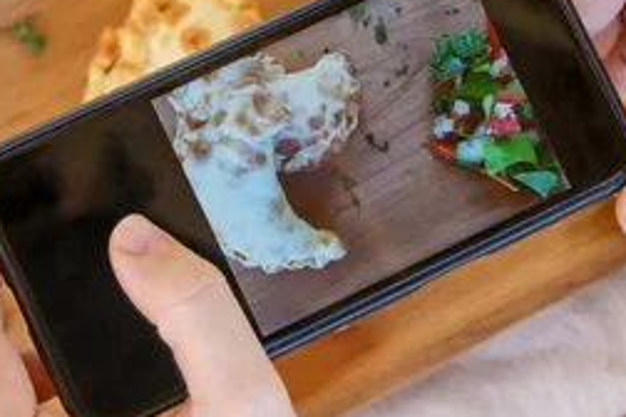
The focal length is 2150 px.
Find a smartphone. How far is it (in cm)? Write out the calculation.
Location: (314, 165)
Edges: (16, 289), (592, 45)
Size in the image = √((592 − 16)² + (289 − 45)²) = 626 px
True size ≈ 15.4 cm
Distance = focal length × true size ÷ size in the image = 2150 × 15.4 ÷ 626 = 52.9 cm
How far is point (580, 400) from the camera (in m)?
0.63
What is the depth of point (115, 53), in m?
0.62
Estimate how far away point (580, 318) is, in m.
0.64
